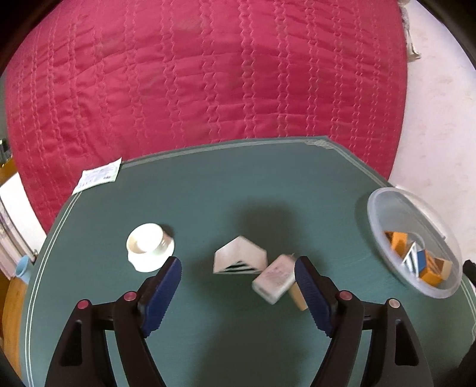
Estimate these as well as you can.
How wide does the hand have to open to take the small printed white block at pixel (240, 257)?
1.6 inches
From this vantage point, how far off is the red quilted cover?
11.7 inches
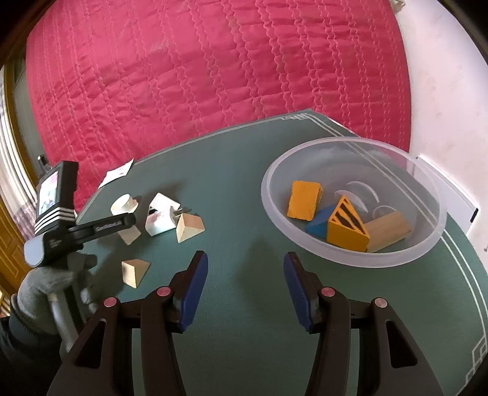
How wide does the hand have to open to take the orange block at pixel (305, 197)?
1.2 inches
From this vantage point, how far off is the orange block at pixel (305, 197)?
7.7 inches
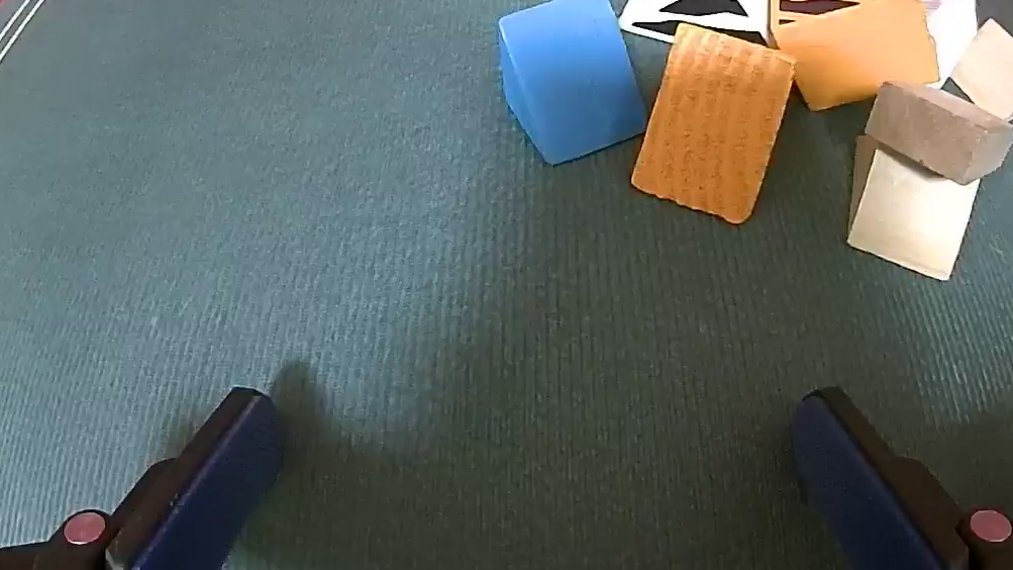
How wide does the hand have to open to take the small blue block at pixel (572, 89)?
1.2 inches
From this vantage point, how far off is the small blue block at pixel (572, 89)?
5.7 inches
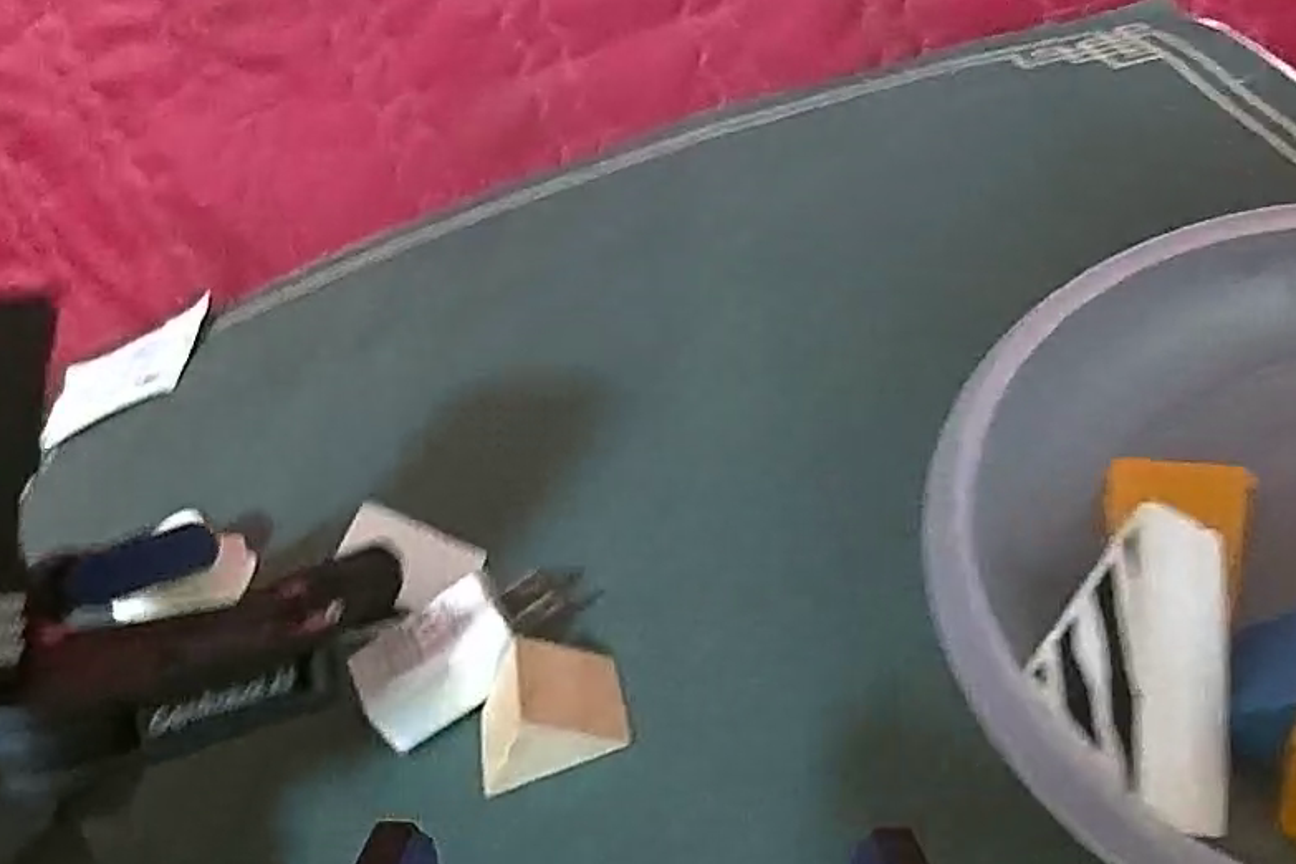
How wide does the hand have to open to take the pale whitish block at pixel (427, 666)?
1.7 inches
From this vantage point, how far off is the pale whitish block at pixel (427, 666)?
10.0 inches
